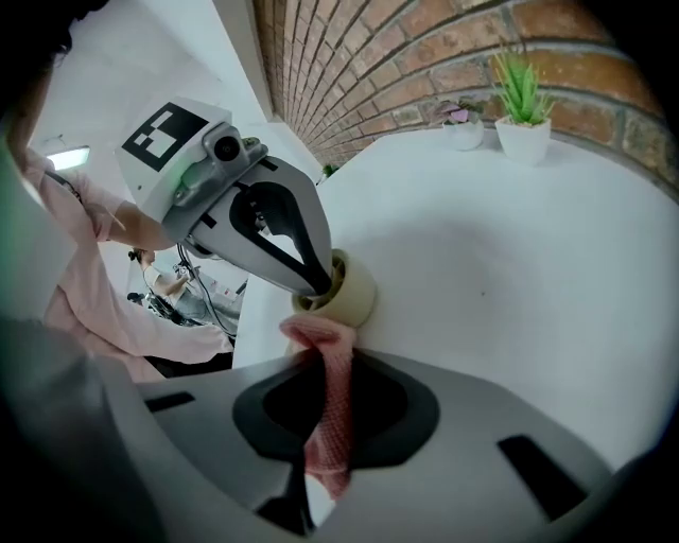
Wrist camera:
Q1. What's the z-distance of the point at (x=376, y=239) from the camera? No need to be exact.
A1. 18 centimeters

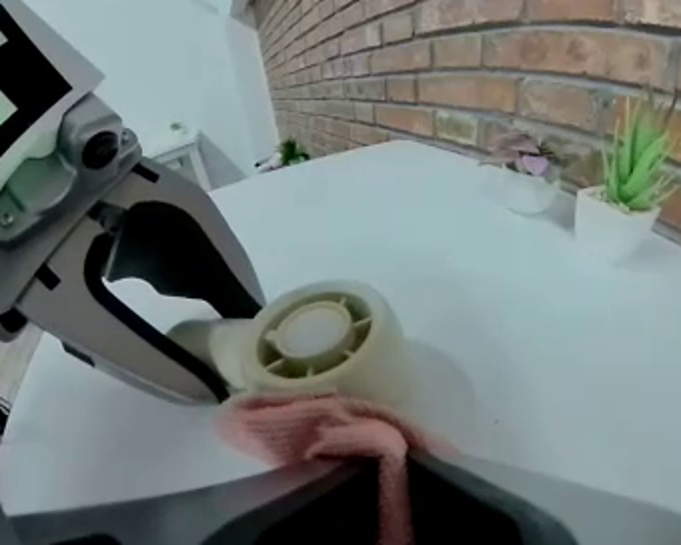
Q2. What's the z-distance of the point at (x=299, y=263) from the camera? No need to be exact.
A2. 26 centimeters

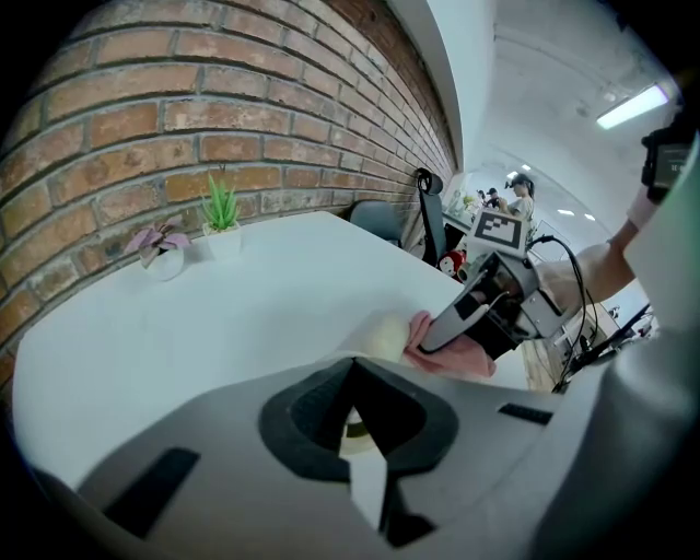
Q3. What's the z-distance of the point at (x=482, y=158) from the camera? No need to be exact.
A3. 163 centimeters

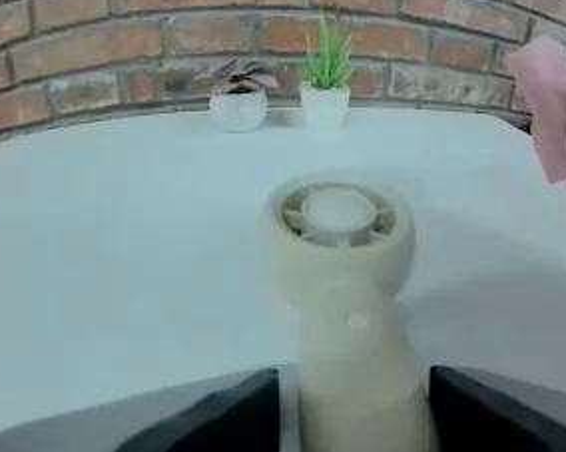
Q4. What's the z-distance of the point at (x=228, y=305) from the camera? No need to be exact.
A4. 14 centimeters

